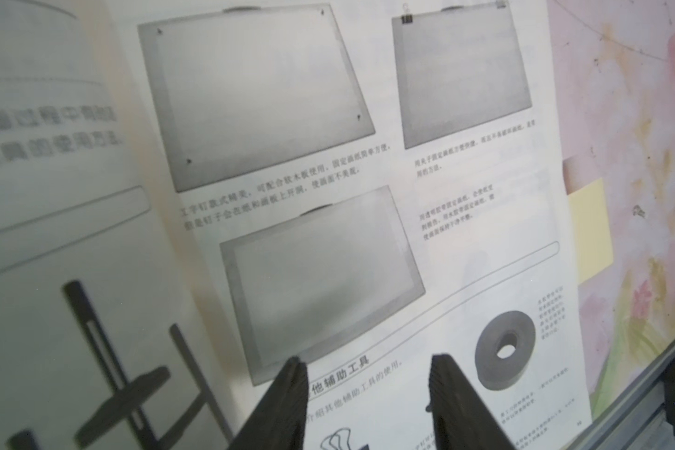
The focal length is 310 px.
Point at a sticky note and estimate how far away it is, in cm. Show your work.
Pixel: (586, 199)
Edge pixels: (585, 185), (596, 273)
Size in pixels = sqrt((596 - 585)^2 + (273 - 185)^2) = 89 px
Real size ≈ 5.8 cm
Depth = focal length * real size / size in pixels = 310 * 5.8 / 89 = 20.2 cm
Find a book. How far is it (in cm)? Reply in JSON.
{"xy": [247, 143], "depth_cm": 10.6}
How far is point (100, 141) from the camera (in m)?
0.087
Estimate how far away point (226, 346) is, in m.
0.109
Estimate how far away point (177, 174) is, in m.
0.099
